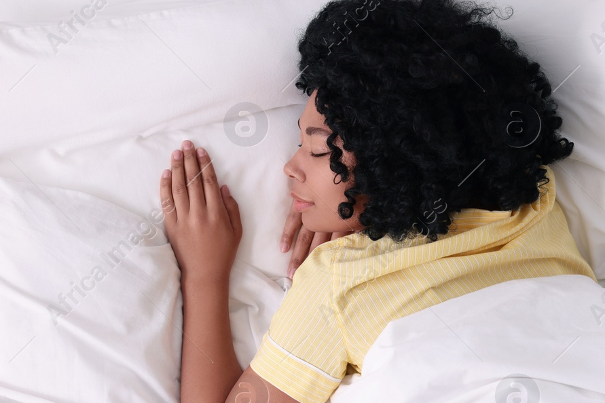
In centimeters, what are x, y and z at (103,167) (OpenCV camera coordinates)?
(-29, -5, 109)

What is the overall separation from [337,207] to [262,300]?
0.64ft

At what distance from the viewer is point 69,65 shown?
3.55ft

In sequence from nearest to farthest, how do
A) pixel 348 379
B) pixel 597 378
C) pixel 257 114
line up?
pixel 597 378, pixel 348 379, pixel 257 114

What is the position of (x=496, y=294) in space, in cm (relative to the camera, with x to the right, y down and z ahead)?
(26, 12, 92)

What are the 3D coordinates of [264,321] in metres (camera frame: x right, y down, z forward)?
(-0.06, 0.19, 1.12)

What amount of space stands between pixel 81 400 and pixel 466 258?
54 centimetres

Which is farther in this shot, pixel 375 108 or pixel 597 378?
pixel 375 108

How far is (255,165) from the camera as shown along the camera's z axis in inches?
45.2

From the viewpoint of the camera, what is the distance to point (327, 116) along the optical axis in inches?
41.3

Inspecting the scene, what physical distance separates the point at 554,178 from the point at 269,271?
50cm

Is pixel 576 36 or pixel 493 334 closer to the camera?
pixel 493 334

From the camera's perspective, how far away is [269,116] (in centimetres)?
117

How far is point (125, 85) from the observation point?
109cm

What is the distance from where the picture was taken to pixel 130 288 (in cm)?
101

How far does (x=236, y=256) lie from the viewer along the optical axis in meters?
1.15

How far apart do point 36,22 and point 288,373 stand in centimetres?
65

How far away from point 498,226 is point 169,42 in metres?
0.56

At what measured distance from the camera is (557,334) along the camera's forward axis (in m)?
0.87

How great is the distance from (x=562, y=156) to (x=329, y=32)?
415 millimetres

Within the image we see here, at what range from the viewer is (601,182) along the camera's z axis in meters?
1.14

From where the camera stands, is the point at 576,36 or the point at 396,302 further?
the point at 576,36

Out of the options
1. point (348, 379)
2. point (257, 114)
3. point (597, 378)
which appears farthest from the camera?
point (257, 114)
